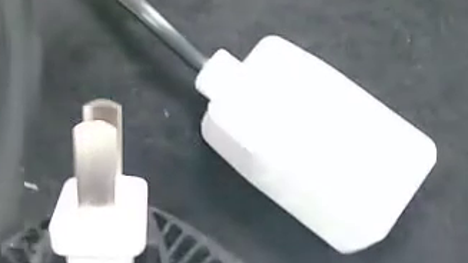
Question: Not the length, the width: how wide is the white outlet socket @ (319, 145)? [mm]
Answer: I'd put it at 33 millimeters.

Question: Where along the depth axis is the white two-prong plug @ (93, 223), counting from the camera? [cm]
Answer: It's about 10.8 centimeters away.

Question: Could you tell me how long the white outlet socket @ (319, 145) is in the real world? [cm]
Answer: It's 5.6 centimeters long.

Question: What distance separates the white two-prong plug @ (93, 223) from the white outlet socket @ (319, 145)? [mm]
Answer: Estimated: 61 millimeters.

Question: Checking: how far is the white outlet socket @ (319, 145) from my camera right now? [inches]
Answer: Roughly 5.7 inches.

